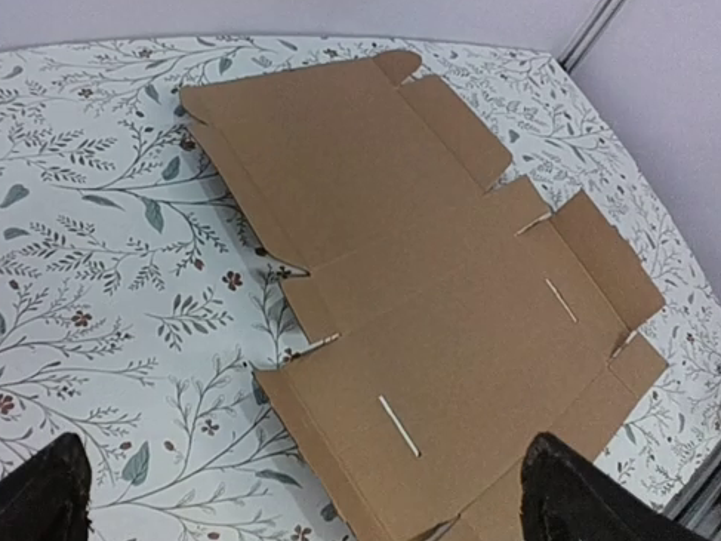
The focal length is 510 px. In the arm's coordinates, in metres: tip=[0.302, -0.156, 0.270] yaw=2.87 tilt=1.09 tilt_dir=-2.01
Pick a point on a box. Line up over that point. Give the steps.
Box: pixel (473, 313)
Spot straight below the gripper: (192, 508)
Error right in the picture ≈ 0.250 m
Error up in the picture ≈ 0.181 m
Picture right, in the arm's axes = (cos(yaw), sin(yaw)) = (cos(2.87), sin(2.87)) = (-0.963, 0.268)
Picture up, in the arm's axes = (-sin(yaw), cos(yaw)) = (-0.268, -0.963)
Move = error right * picture right + error up * picture up = 0.250 * (-0.963, 0.268) + 0.181 * (-0.268, -0.963) = (-0.289, -0.107) m
New position = tip + move = (0.302, -0.156) + (-0.289, -0.107) = (0.013, -0.263) m
Distance to move = sqrt((-0.289)^2 + (-0.107)^2) = 0.308 m
Lined up already (within 0.02 m)? 0.308 >= 0.02, so no
